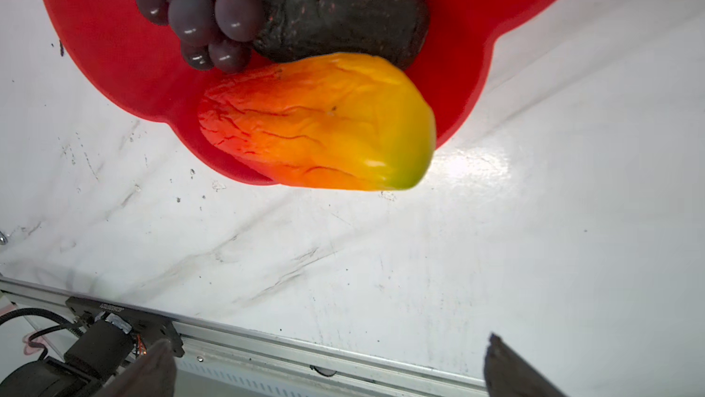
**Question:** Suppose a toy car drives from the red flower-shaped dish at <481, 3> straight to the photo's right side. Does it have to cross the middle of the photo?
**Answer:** no

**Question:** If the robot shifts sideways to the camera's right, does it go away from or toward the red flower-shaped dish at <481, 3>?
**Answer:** toward

